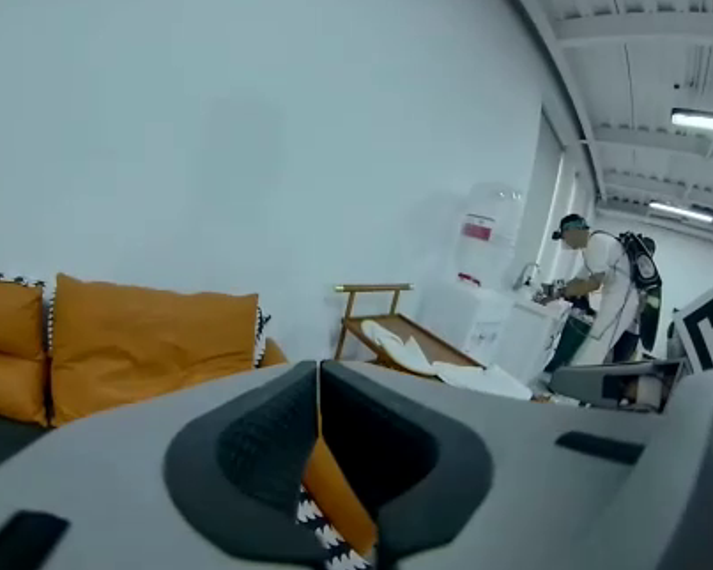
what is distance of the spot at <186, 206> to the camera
0.592 metres
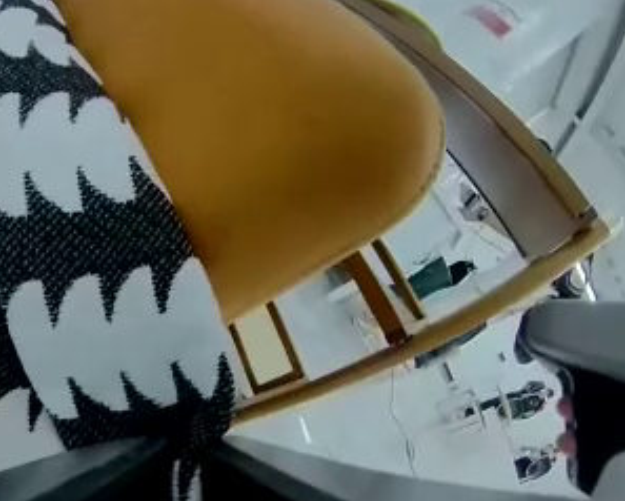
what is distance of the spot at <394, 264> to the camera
0.636 metres
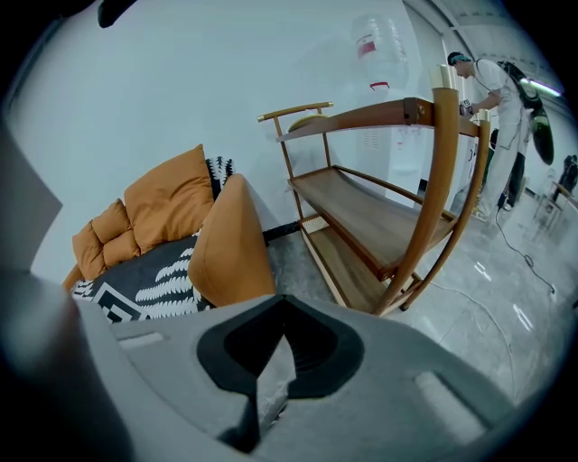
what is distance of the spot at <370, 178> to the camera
0.476 metres
